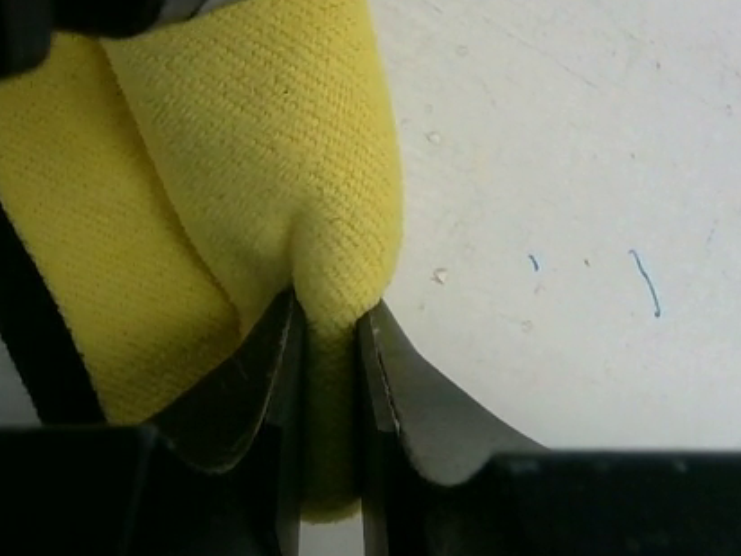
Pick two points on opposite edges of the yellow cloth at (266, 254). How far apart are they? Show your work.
Actual size ≈ 7.0 cm
Edge pixels: (65, 316), (400, 213)
Size in the image = √((400 - 65)² + (316 - 213)²) = 350 px
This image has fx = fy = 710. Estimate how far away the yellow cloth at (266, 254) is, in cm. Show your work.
Distance from the camera = focal length × actual size / size in the image = 710 × 7.0 / 350 = 14.2 cm
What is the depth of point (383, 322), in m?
0.125
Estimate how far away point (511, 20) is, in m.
0.194
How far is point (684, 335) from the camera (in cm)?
22.5
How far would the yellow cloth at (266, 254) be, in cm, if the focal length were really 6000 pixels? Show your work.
Distance from the camera = focal length × actual size / size in the image = 6000 × 7.0 / 350 = 120.0 cm
